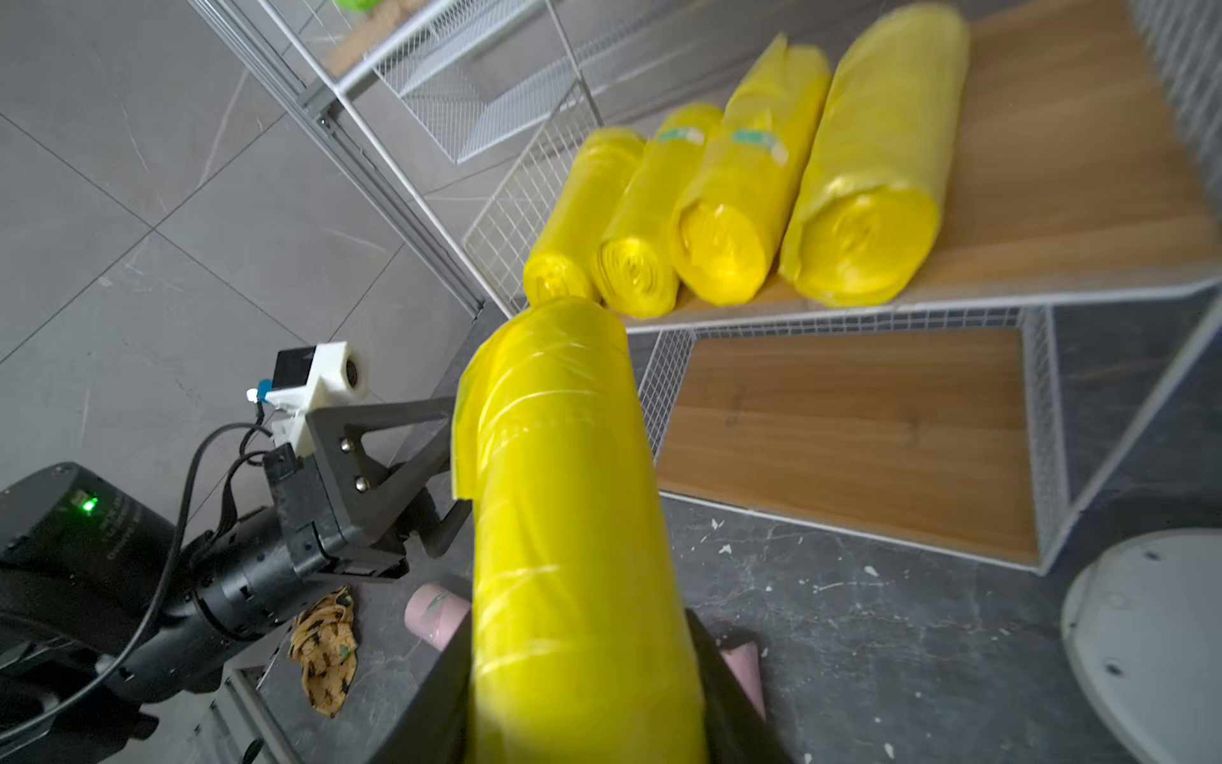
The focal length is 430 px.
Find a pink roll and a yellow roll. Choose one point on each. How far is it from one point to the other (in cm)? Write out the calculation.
Pink roll: pixel (435, 611), depth: about 46.4 cm
Yellow roll: pixel (867, 211), depth: about 15.8 cm
Difference across the image: about 39.7 cm
Depth difference = 46.4 - 15.8 = 30.6 cm
Distance = sqrt(difference across the image^2 + depth difference^2) = sqrt(39.7^2 + 30.6^2) = 50.1 cm
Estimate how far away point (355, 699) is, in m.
0.508
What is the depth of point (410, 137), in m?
0.694
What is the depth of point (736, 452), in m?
0.425
